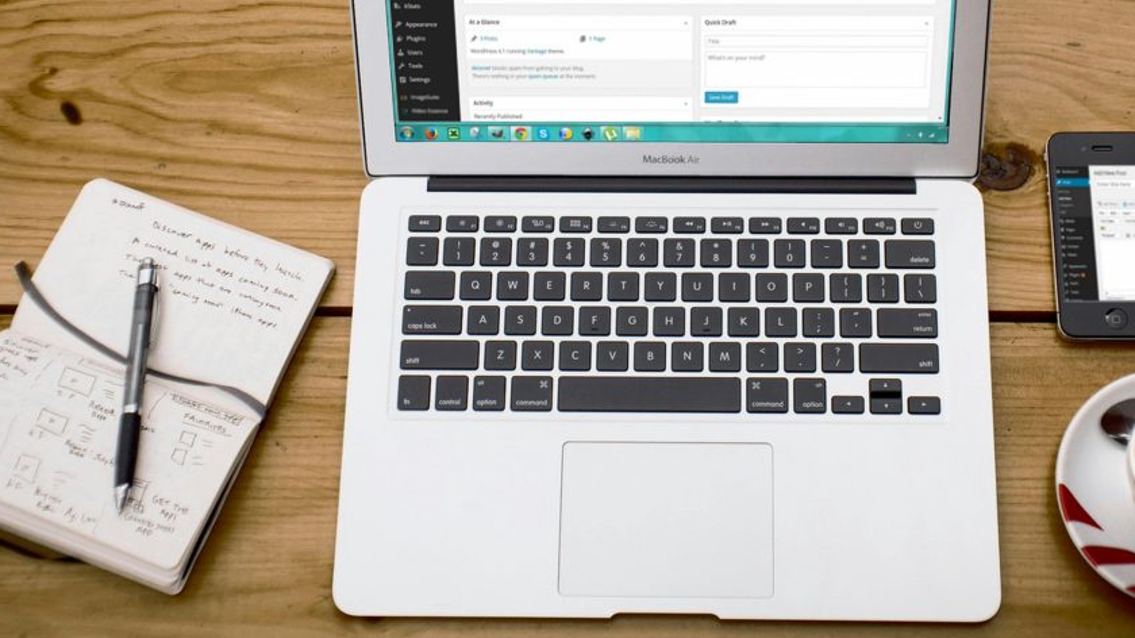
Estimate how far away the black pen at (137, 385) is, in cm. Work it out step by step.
Edges: (150, 258), (120, 512)
Real span across the line of sight ≈ 18.0 cm
Apparent span = √((150 − 120)² + (512 − 258)²) = 256 px
Focal length ≈ 1010 px
Depth = focal length × real span ÷ apparent span = 1010 × 18.0 ÷ 256 = 71.0 cm
